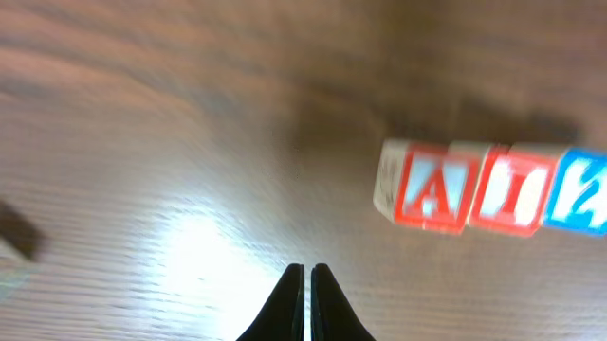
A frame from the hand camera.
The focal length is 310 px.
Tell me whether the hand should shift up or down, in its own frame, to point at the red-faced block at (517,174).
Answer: Up.
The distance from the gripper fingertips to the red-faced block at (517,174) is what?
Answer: Roughly 8.8 cm.
